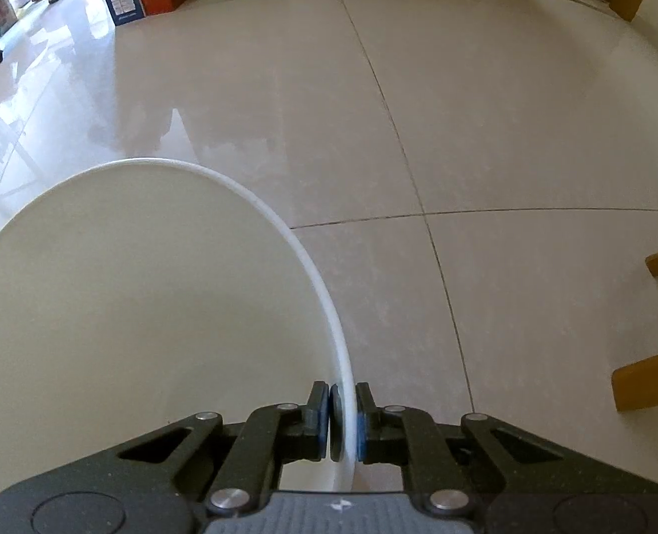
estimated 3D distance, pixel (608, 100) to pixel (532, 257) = 53.4 centimeters.
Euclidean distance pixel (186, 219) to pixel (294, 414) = 11.9 centimeters.
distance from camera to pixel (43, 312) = 17.5 centimeters.
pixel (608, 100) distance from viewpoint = 56.2 centimeters.
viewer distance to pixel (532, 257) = 39.4 centimeters.
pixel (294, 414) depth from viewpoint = 9.3 centimeters.
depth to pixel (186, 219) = 17.2 centimeters.
